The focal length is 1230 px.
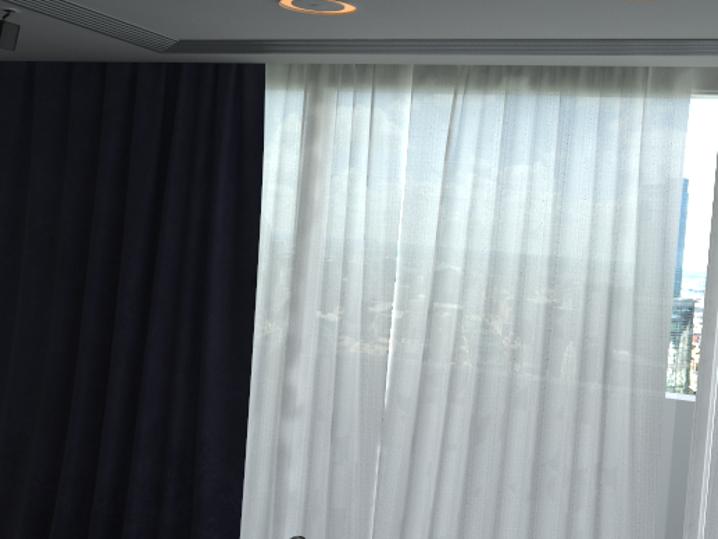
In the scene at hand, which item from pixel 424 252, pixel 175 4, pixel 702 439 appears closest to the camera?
pixel 175 4

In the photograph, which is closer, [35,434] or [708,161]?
[708,161]

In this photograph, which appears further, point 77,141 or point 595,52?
point 77,141

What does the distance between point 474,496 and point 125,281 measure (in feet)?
5.91

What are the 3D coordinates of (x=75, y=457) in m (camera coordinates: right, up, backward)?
(-1.28, -0.85, -5.51)

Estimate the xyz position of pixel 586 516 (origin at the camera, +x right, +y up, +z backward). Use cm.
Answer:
(86, -93, -468)

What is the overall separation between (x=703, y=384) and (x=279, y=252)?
1809 millimetres

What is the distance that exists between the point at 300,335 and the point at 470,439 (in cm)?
86

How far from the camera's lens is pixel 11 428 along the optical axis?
568 cm

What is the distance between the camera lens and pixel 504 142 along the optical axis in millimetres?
4781

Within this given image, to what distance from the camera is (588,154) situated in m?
4.72

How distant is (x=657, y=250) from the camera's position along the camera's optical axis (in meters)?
4.57

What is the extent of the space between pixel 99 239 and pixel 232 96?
90 centimetres

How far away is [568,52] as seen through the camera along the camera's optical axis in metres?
4.30

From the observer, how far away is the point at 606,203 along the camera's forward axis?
4671 mm

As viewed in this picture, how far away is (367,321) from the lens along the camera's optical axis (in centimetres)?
503

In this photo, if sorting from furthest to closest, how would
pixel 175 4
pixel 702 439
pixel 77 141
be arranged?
pixel 77 141 → pixel 702 439 → pixel 175 4

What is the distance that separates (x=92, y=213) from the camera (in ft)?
18.4

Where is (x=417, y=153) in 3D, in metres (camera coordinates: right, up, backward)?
(0.24, 0.47, -4.98)

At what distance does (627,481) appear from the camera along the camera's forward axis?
4.60 metres

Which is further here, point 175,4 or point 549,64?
point 549,64

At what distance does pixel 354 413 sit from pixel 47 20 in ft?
6.52

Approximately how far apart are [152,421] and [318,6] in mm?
2268
